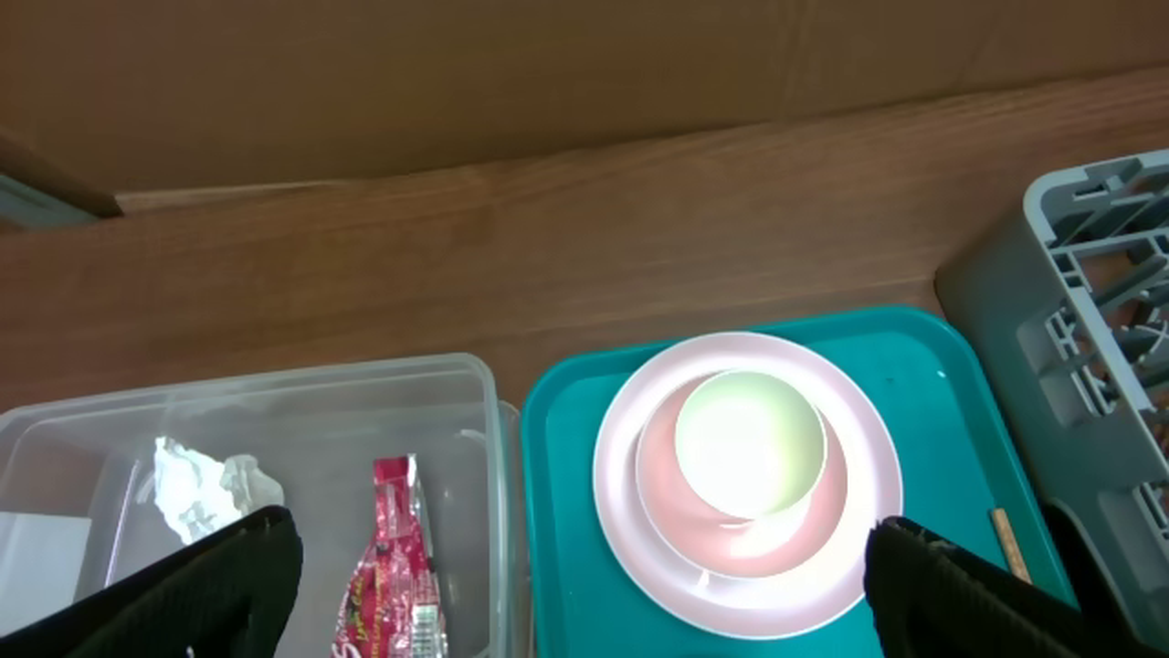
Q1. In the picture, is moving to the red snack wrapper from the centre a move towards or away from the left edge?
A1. Towards.

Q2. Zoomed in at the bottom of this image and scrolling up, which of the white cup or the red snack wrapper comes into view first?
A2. The red snack wrapper.

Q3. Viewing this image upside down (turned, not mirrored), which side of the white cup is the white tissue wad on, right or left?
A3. Right.

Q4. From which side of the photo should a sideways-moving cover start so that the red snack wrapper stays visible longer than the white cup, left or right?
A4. Right.

